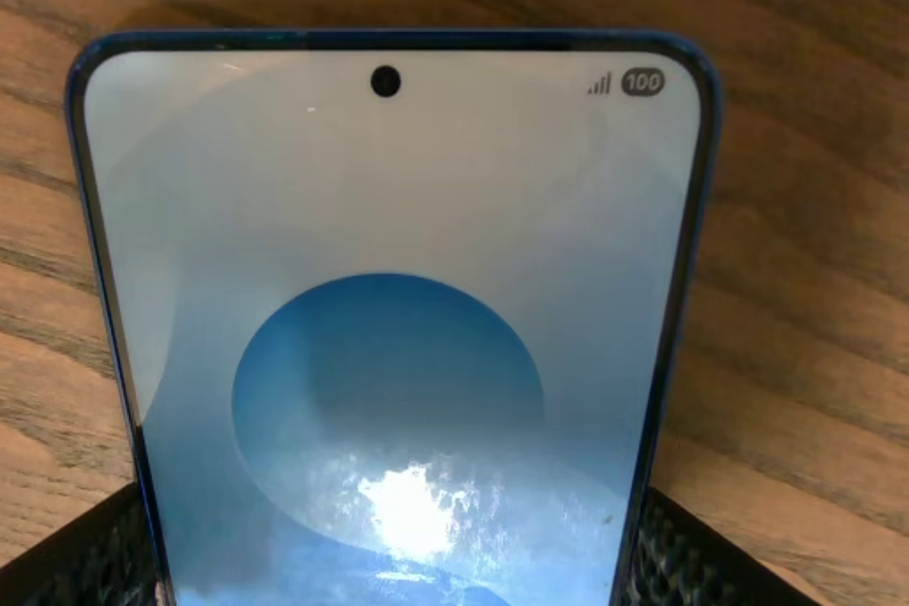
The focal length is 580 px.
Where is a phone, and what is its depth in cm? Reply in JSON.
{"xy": [396, 205], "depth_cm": 6.8}
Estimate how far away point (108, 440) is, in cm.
9.4
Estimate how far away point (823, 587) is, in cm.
10.3
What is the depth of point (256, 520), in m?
0.09
